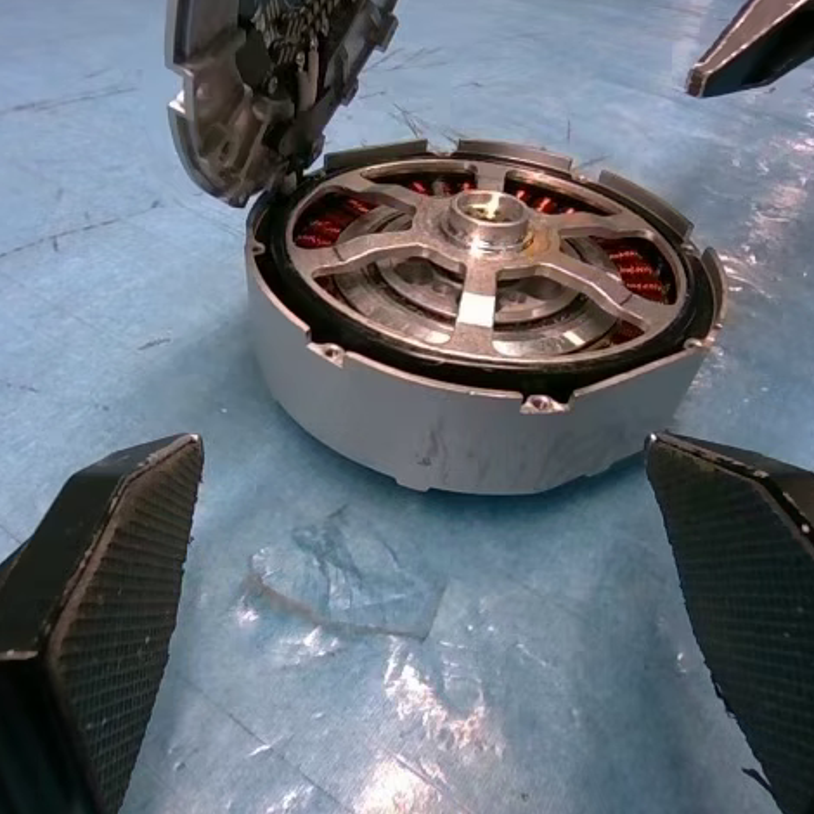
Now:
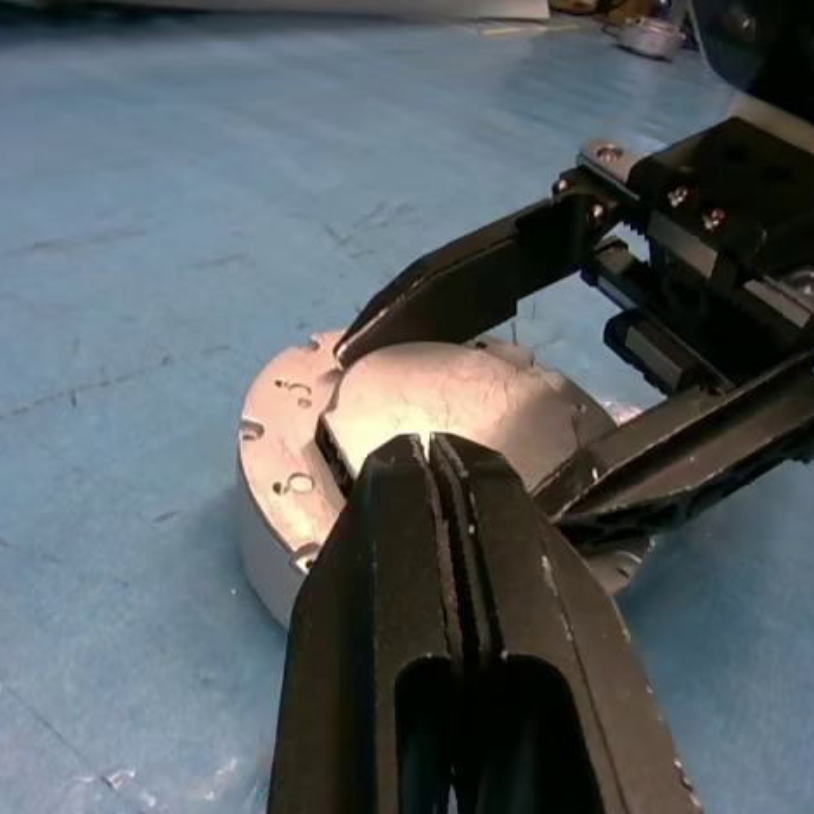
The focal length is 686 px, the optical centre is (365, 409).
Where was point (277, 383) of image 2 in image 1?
moved
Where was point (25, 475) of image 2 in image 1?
[1, 313]
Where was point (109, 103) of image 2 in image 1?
out of view
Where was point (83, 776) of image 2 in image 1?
hidden
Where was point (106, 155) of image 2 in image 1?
[96, 22]
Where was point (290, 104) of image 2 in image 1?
out of view
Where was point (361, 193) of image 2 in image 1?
hidden
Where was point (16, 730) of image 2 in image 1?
out of view
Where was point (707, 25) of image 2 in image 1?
out of view
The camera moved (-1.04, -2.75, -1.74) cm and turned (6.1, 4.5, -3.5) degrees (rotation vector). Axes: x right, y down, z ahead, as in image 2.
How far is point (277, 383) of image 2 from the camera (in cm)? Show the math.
Same point in image 1: it moved, so can't triangulate
Depth by eye: about 15.8 cm
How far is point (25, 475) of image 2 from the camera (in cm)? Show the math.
Same point in image 1: (1, 313)
Lens distortion: small
Without the rotation = (1, 313) rotated by (-6.1, -4.5, 3.5) degrees = (-62, 360)
Disparity in y = 360 - 475 = -115 px
Pixels from centre = 360 - 409 = -49 px
Depth = (focal length * move down - pixels from centre * move ahead) / disparity = (686 * (-2.75) - (-49) * (-1.74)) / (-115) = (-1886.5 - 85.26) / (-115) = -1971.76 / (-115) = 17.1 cm
